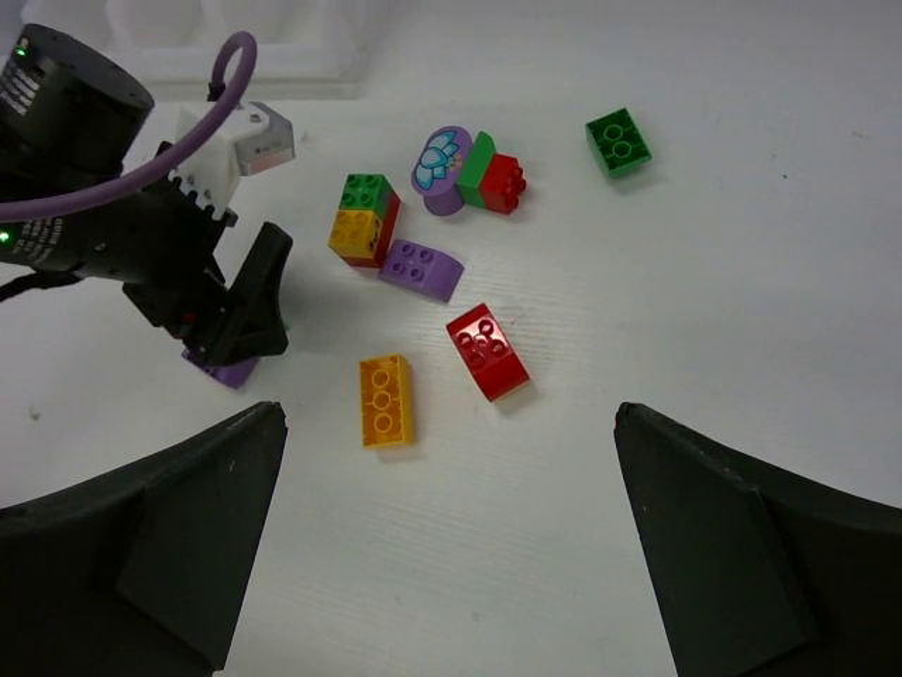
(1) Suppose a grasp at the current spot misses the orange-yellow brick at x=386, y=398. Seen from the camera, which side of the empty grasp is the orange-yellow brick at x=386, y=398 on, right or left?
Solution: Left.
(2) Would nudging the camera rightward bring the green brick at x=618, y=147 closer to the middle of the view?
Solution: Yes.
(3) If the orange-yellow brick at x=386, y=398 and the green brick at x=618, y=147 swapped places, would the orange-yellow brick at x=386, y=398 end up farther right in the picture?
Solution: Yes.
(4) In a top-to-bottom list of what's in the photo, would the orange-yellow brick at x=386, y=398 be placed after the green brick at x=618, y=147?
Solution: Yes.
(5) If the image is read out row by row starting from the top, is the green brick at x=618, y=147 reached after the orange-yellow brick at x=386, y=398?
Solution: No.
